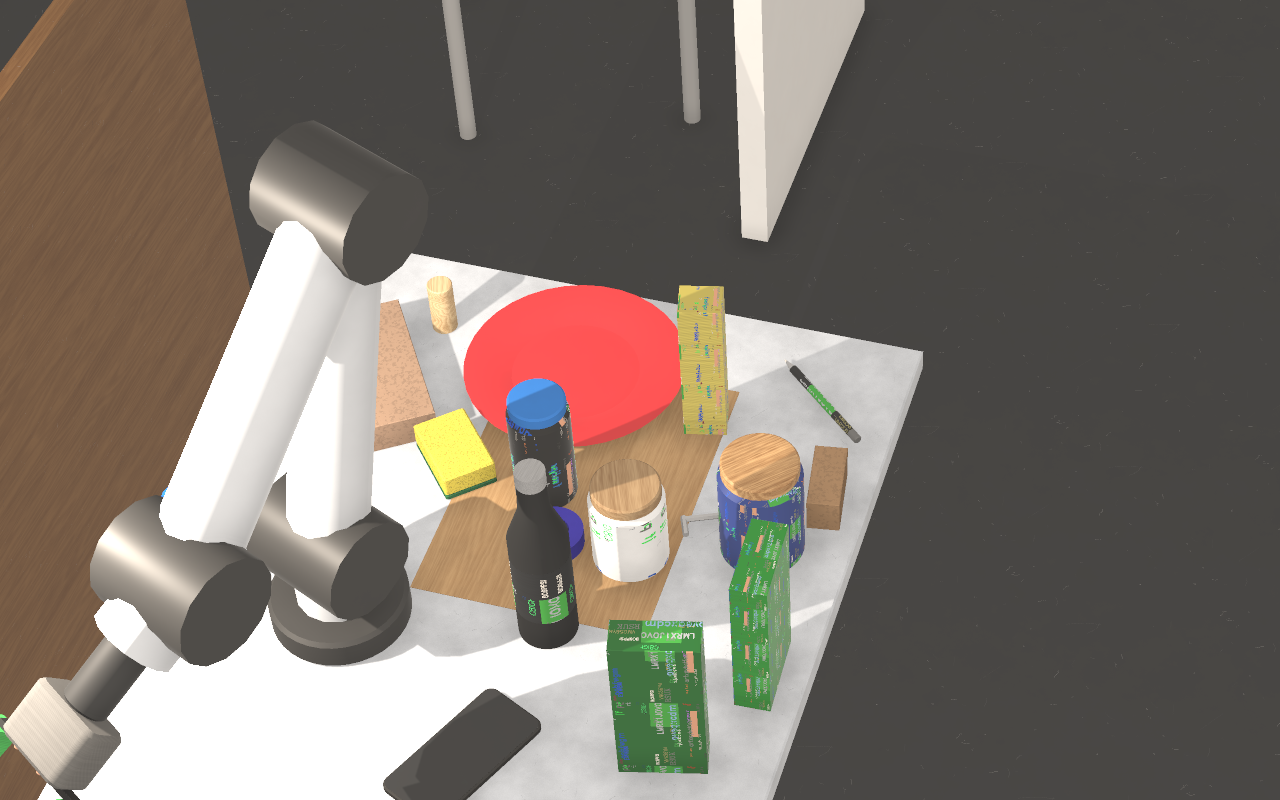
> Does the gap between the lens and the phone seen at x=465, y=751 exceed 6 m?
No
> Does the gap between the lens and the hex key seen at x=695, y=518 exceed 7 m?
No
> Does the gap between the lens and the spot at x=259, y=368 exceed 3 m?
No
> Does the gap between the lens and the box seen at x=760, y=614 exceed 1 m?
Yes
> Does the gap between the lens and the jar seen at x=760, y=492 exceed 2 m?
Yes
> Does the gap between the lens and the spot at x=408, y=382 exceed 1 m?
Yes
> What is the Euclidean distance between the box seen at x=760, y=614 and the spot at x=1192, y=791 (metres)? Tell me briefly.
They're about 1.30 m apart.
